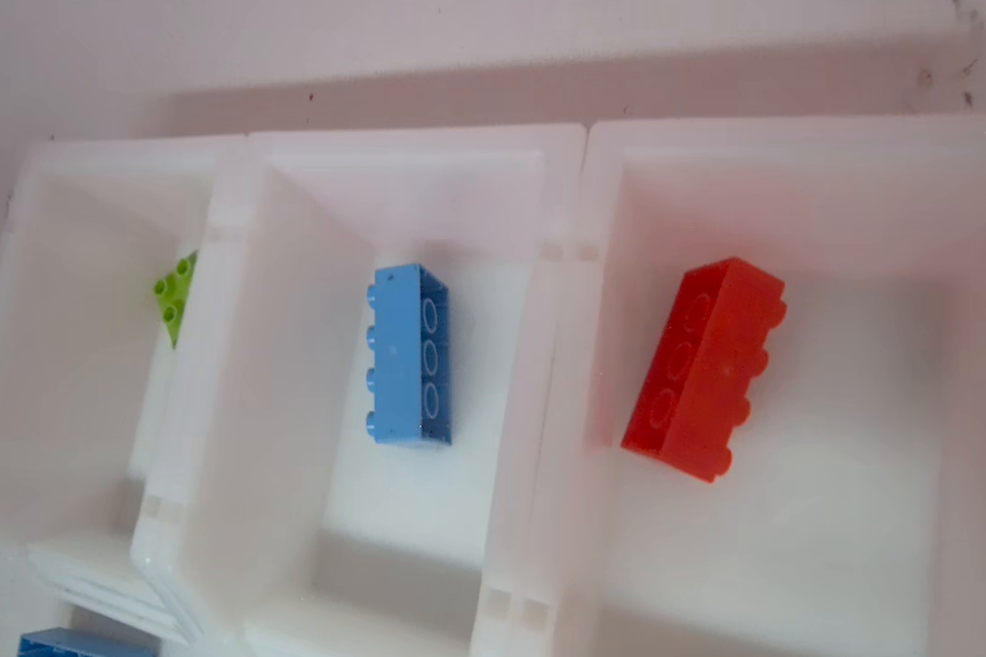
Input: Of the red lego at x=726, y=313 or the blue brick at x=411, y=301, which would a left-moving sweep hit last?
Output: the blue brick
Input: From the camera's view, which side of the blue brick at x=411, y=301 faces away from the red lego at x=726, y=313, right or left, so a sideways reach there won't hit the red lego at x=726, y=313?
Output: left
